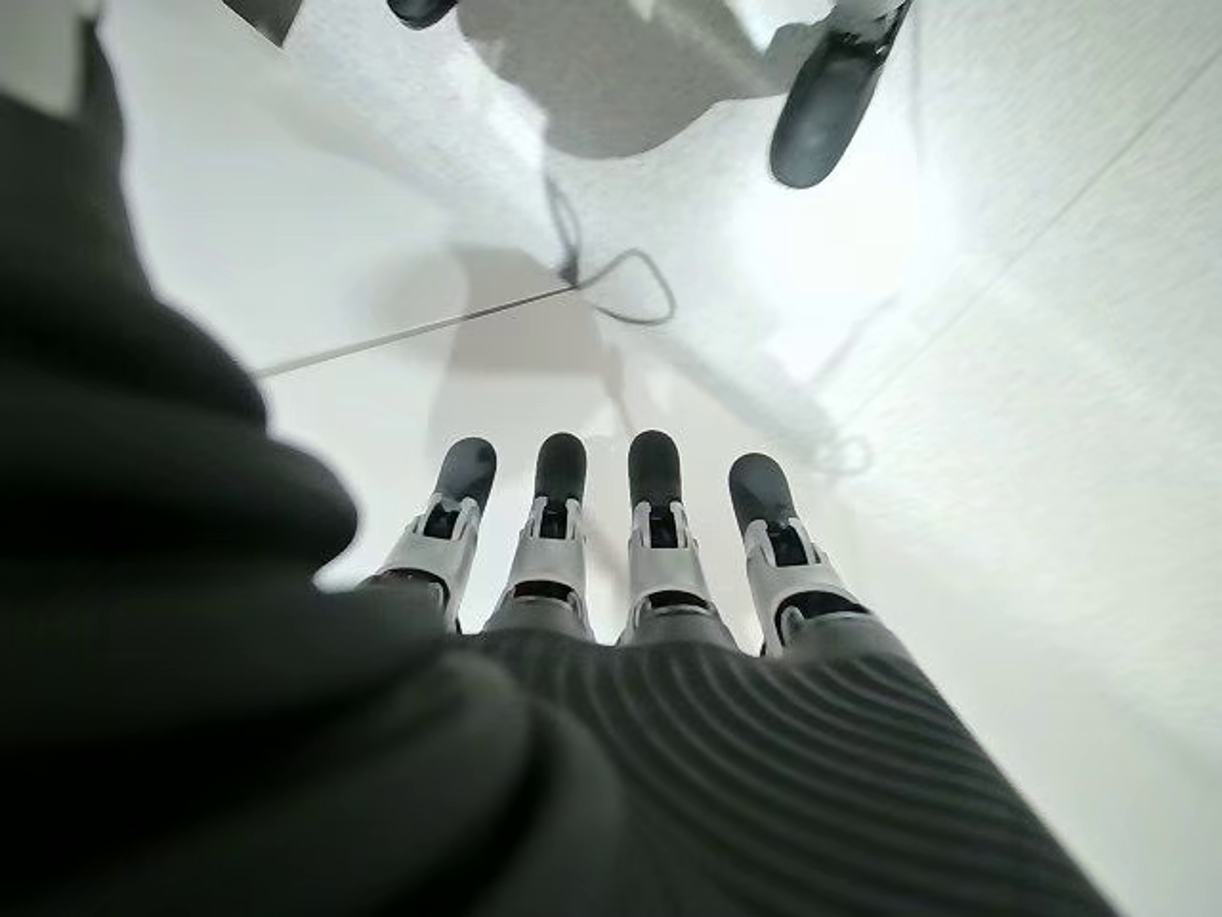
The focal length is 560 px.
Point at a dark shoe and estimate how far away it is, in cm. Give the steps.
Pixel: (833, 86)
Opposite edges: (801, 69), (868, 103)
Size in the image = sqrt((868 - 801)**2 + (103 - 69)**2) = 75 px
Physical size ~ 5.9 cm
Depth = focal length * physical size / size in the image = 560 * 5.9 / 75 = 44.1 cm
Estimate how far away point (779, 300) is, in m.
0.536
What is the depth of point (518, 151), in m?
0.539
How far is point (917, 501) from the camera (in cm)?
57.4
